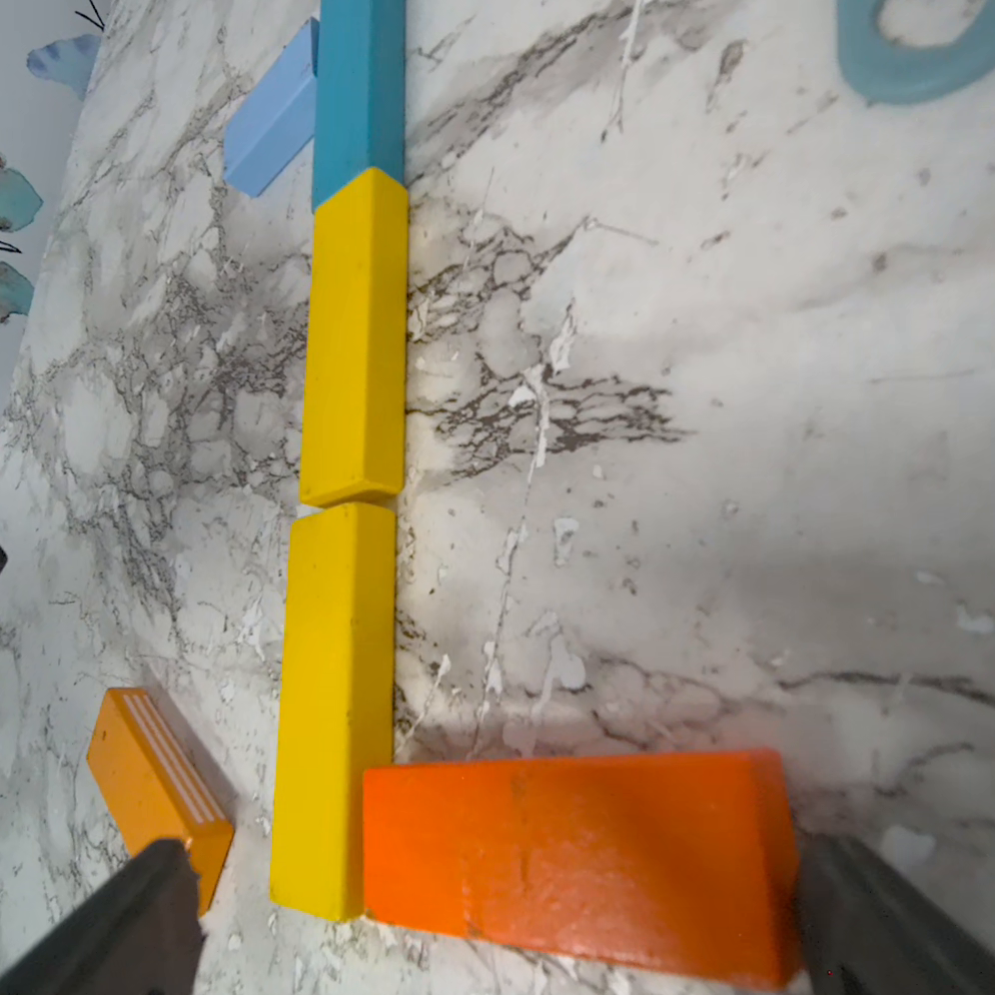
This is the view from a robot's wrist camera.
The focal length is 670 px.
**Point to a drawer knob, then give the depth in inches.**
The camera can't see the drawer knob from here.

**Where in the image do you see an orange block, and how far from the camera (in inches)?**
column 566, row 862, 4.5 inches

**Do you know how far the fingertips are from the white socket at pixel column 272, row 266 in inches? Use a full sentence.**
I can't tell, because I don't see any white socket.

